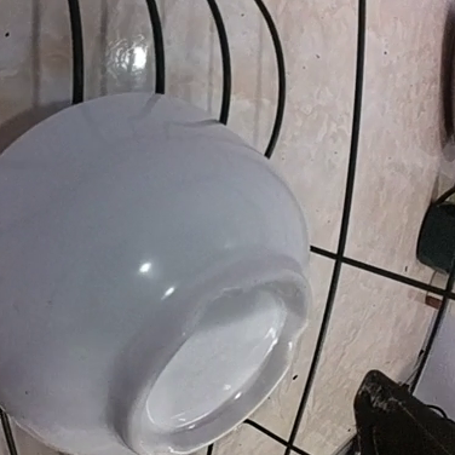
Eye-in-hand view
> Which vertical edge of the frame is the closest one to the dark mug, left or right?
right
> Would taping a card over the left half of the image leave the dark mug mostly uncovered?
yes
